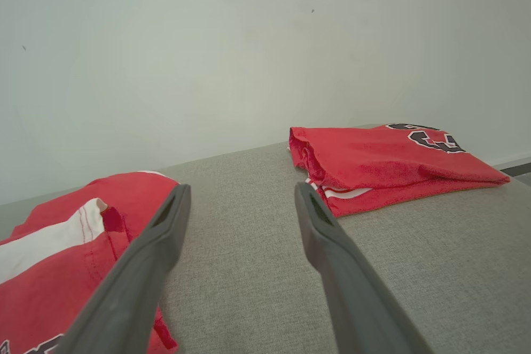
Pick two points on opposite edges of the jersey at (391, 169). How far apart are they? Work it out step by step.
True size: about 20.5 cm
Endpoints: (308, 172), (489, 166)
Apparent size = sqrt((489 - 308)^2 + (172 - 166)^2) = 181 px
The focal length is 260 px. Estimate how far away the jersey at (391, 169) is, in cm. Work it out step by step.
Distance from the camera = focal length * true size / apparent size = 260 * 20.5 / 181 = 29.4 cm
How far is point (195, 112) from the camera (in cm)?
58.0
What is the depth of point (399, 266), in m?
0.208
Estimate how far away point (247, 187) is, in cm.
33.6
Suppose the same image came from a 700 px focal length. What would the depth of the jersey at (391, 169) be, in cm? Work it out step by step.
Distance from the camera = focal length * true size / apparent size = 700 * 20.5 / 181 = 79.3 cm
